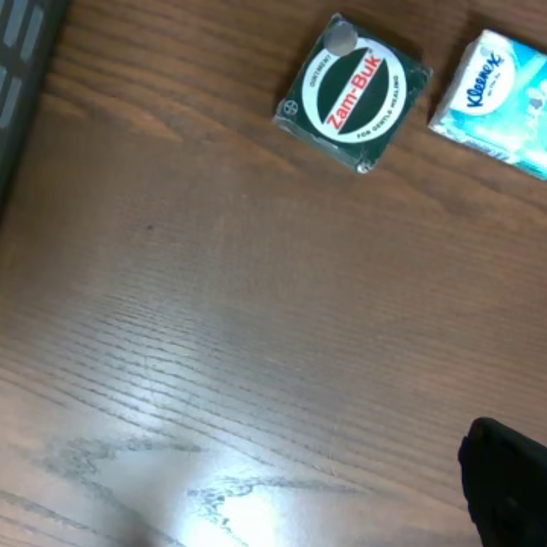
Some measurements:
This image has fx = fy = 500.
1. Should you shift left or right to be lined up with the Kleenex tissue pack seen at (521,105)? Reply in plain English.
Right!
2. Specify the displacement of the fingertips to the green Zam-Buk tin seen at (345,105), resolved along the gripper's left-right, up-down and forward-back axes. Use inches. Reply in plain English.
Move the gripper 2.7in right, 1.5in up and 8.2in forward.
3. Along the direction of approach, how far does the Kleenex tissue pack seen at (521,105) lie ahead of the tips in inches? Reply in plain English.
Close to 7.9in.
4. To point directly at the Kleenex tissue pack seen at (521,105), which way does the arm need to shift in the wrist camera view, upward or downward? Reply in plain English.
Nudge it up.
